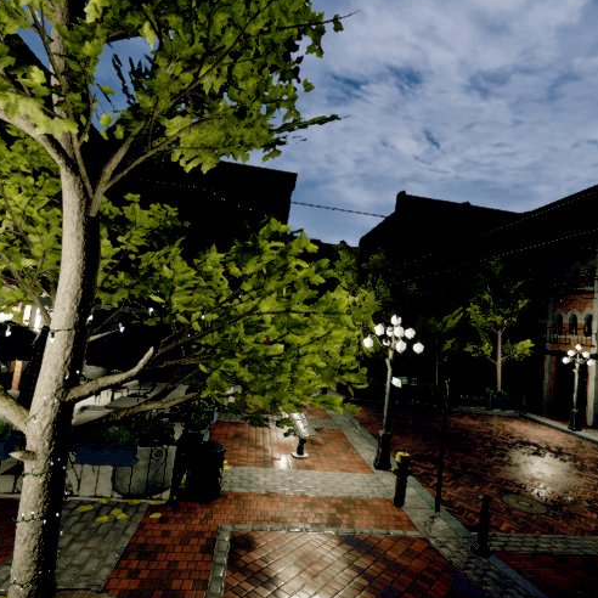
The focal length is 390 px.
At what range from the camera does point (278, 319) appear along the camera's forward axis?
272 cm

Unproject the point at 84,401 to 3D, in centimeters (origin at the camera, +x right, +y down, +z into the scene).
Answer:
(-693, 334, 1292)

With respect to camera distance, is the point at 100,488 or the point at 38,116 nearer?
the point at 38,116

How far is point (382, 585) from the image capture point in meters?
4.98

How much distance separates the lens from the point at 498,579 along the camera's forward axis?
17.6 ft

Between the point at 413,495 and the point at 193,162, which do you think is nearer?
the point at 193,162

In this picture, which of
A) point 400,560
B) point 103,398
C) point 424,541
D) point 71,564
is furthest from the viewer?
point 103,398

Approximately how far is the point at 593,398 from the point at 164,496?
1998cm

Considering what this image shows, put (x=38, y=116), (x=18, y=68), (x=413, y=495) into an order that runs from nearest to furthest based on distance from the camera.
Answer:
(x=18, y=68) → (x=38, y=116) → (x=413, y=495)

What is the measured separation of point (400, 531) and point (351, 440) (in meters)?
5.08

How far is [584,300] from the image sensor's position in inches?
767

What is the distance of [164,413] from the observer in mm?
10709

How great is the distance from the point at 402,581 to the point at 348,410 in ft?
11.6

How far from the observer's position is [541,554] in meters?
6.28

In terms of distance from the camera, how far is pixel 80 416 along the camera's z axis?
11.2m

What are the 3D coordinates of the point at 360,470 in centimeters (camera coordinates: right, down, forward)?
(145, 403, 906)

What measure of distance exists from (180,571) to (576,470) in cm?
1152

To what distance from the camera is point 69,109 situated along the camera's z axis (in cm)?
248

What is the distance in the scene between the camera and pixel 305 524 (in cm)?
638

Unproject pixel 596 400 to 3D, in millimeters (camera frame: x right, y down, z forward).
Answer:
(14280, 4882, 18101)

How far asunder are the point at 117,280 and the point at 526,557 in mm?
7383

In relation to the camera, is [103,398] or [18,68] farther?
[103,398]

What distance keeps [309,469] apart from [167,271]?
25.3 ft
